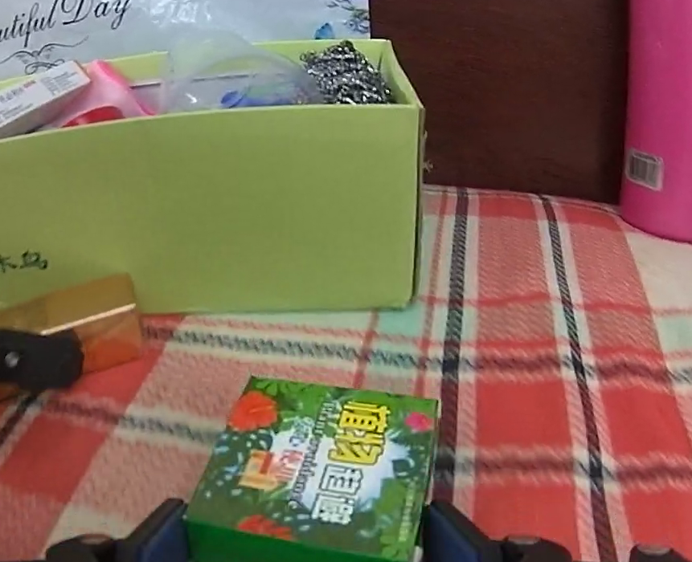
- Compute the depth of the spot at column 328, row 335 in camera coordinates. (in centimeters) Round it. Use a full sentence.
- Relative to the camera, the spot at column 328, row 335 sits at a depth of 24 centimetres.
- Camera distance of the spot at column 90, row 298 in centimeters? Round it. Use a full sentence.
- The spot at column 90, row 298 sits 22 centimetres from the camera.
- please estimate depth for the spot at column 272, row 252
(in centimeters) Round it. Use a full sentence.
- Measured from the camera, the spot at column 272, row 252 is 23 centimetres away.
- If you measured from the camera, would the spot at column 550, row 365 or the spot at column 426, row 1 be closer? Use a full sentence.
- Comparing how far the spot at column 550, row 365 and the spot at column 426, row 1 are from the camera, the nearer is the spot at column 550, row 365.
